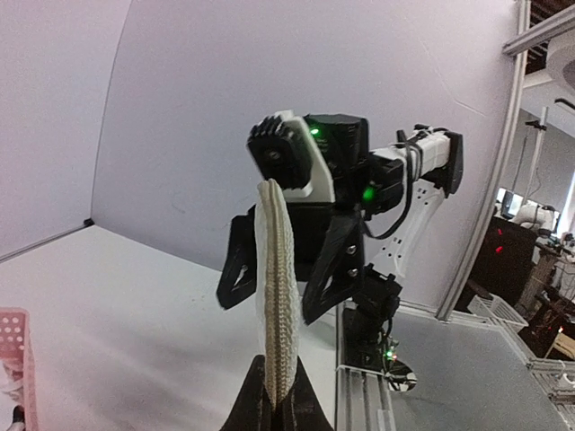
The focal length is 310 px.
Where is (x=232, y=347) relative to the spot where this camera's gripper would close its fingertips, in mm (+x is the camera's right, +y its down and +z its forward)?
(-79, 177, 386)

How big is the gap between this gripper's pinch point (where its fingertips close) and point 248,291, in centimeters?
15.3

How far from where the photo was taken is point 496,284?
1.573m

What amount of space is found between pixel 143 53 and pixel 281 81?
397 mm

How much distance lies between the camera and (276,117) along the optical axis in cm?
21.3

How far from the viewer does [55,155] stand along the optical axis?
2.020 feet

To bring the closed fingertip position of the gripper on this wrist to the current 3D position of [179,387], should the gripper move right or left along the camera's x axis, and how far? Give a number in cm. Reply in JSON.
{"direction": "left", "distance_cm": 13.8}

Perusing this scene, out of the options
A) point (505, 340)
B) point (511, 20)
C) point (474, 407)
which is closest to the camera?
point (474, 407)

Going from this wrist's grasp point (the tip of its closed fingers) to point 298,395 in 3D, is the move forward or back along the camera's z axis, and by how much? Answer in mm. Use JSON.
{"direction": "back", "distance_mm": 26}

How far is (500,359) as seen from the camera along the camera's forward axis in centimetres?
54.5

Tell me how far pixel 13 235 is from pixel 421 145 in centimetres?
86.2

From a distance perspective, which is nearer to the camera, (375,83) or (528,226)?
(375,83)

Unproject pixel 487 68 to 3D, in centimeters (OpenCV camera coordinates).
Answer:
(50.7, -34.8, 57.5)

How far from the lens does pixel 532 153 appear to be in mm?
2216

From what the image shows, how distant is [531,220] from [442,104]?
5.000ft

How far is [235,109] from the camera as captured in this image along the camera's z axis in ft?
2.275

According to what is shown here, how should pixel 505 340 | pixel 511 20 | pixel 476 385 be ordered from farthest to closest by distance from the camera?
pixel 505 340 → pixel 511 20 → pixel 476 385

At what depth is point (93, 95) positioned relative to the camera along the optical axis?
689mm

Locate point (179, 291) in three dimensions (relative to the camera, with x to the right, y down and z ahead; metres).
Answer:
(-0.209, 0.167, 0.599)

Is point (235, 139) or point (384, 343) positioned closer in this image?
point (384, 343)

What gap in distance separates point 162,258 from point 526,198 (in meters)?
3.196

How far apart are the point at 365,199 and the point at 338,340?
350mm

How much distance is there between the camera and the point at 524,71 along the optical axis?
546 mm

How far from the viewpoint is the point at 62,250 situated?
1.949 feet

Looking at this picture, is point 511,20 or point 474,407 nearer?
point 474,407

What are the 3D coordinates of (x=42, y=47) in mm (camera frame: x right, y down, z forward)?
(-520, -359, 463)

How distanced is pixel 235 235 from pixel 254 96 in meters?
0.522
